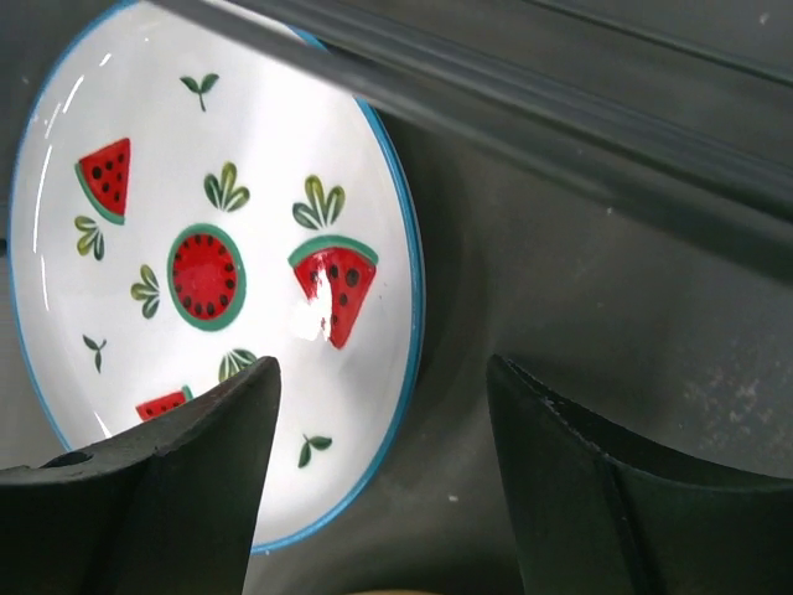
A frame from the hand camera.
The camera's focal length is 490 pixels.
Robot, is the plate located at (213, 217) under 20 centimeters from your finger tips?
Yes.
